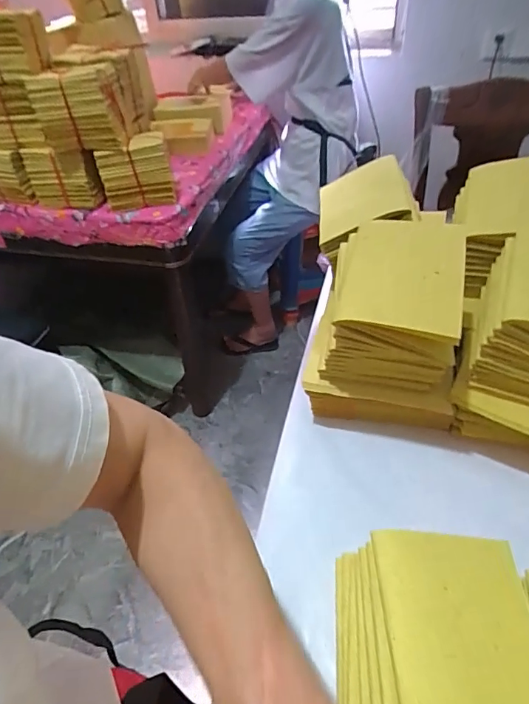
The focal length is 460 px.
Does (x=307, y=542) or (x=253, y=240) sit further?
(x=253, y=240)

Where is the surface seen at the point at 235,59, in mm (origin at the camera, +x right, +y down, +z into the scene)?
(-91, -910, 1428)

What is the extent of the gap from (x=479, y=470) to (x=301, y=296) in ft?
5.189

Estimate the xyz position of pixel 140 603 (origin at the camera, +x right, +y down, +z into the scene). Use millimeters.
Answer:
(-353, 714, 1305)

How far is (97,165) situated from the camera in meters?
1.099

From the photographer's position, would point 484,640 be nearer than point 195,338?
Yes

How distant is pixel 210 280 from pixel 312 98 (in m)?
0.772

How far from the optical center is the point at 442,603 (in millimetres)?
327

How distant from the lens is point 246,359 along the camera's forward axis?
1988 mm

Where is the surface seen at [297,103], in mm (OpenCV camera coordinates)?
(110, -833, 1539)

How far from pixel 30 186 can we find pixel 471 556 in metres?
1.293

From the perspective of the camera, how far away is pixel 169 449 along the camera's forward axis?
10.72 inches

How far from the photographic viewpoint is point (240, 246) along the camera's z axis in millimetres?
1680

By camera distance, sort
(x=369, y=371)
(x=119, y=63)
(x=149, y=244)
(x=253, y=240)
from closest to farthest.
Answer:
(x=369, y=371), (x=119, y=63), (x=149, y=244), (x=253, y=240)

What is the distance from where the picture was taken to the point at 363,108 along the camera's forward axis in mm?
1602

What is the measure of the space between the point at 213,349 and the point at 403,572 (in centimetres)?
169.9

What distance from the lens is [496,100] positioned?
122.8cm

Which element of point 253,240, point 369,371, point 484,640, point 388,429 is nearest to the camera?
point 484,640

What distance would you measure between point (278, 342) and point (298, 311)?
0.669ft

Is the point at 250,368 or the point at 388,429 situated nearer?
the point at 388,429

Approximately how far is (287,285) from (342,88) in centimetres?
85.5

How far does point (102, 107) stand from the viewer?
1.018 meters

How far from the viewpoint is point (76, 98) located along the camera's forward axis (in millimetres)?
1004
